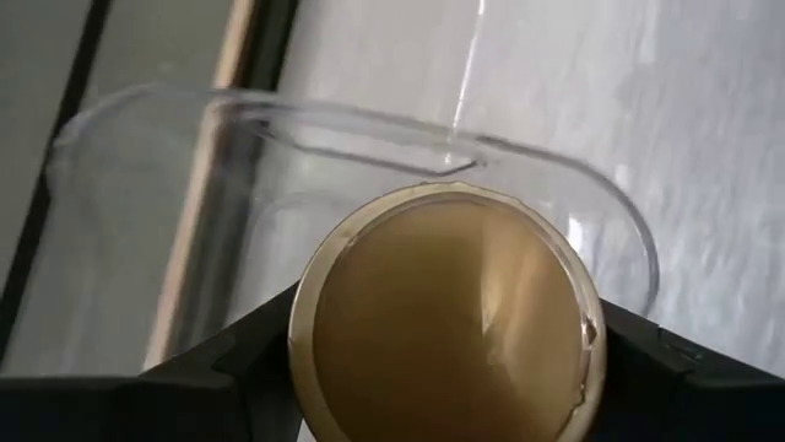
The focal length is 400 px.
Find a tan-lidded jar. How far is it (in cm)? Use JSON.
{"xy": [448, 325], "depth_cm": 7.7}
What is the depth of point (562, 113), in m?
0.207
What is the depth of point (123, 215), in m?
0.235
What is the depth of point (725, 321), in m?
0.187
